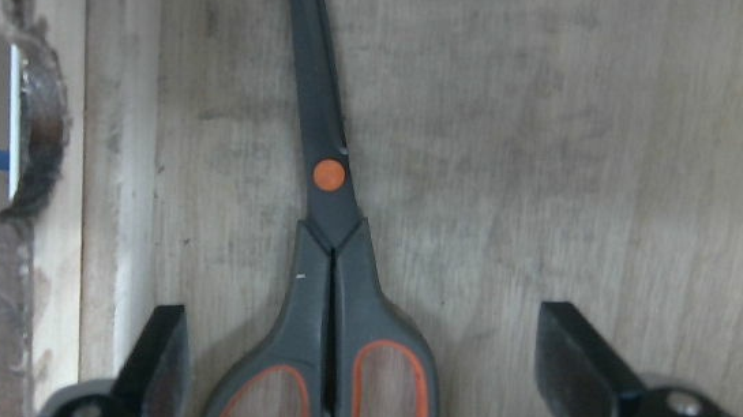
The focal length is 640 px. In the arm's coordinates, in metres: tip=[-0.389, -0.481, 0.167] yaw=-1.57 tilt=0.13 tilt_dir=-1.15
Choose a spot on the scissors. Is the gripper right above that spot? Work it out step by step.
Scissors: pixel (336, 319)
Spot straight below the gripper: (342, 265)
Gap right in the picture ≈ -0.002 m
Gap up in the picture ≈ -0.018 m
Picture right, in the arm's axes = (cos(yaw), sin(yaw)) = (cos(-1.57), sin(-1.57)) = (0.001, -1.000)
Picture up, in the arm's axes = (-sin(yaw), cos(yaw)) = (1.000, 0.001)
Move = gap right * picture right + gap up * picture up = -0.002 * (0.001, -1.000) + (-0.018) * (1.000, 0.001) = (-0.018, 0.002) m
Target = tip + move = (-0.389, -0.481) + (-0.018, 0.002) = (-0.407, -0.479) m
Length of the move = sqrt((-0.018)^2 + 0.002^2) = 0.018 m
Lined up (within 0.02 m)? 0.018 < 0.02, so yes
